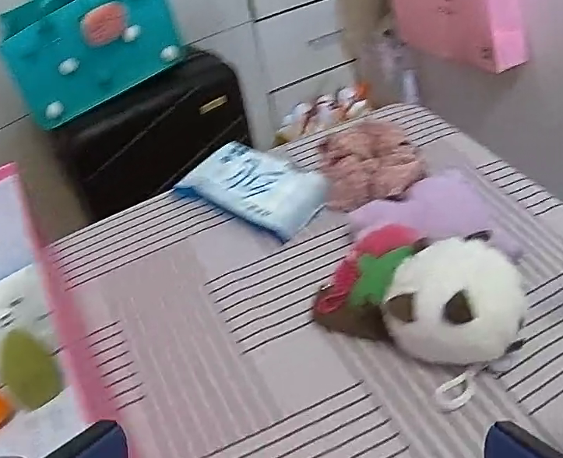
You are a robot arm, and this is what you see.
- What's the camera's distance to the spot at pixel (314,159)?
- 53.5 cm
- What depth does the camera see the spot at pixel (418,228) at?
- 40.0 cm
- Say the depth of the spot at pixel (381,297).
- 36.0 cm
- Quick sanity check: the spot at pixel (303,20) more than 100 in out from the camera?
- no
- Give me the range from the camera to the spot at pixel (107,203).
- 103.6 cm
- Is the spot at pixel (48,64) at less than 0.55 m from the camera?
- no
